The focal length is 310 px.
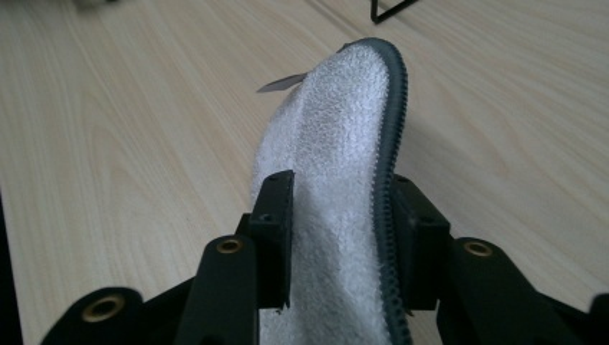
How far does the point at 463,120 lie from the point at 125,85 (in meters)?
0.231

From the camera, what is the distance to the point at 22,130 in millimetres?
226

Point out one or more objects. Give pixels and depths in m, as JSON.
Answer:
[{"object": "small tag", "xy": [282, 84], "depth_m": 0.206}]

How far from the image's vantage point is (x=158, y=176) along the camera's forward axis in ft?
0.614

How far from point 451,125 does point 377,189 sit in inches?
4.35

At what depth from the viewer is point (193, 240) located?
0.164 meters

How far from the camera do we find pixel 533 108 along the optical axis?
0.552ft

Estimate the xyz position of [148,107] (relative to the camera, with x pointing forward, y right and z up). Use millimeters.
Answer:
(216, -108, 45)

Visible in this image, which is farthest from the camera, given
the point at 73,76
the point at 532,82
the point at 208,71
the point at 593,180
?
the point at 73,76

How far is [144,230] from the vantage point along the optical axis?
0.562 feet

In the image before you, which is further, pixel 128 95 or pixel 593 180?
pixel 128 95

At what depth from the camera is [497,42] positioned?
0.635 feet

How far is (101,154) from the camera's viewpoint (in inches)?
7.97

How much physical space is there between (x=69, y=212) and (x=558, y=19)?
12.70 inches

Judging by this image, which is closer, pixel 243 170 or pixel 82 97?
pixel 243 170

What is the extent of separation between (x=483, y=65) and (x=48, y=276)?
27.5cm

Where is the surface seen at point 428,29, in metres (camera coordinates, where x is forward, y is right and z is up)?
(0.208, 0.084, 0.096)

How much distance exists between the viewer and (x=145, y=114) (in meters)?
0.213
